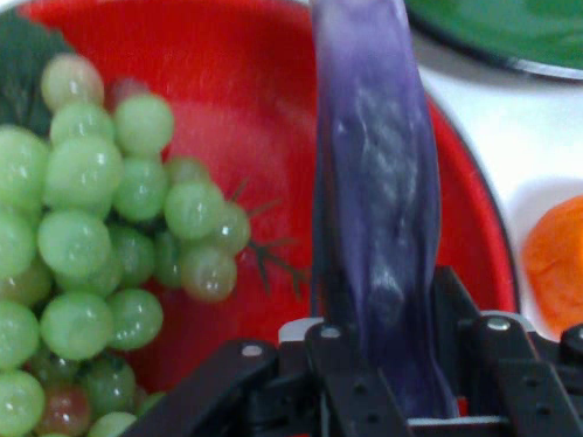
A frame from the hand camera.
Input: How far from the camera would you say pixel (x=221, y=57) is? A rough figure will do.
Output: ~266 mm
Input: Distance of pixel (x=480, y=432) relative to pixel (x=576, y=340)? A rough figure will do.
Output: ~45 mm
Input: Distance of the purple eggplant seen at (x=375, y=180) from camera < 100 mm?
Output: No
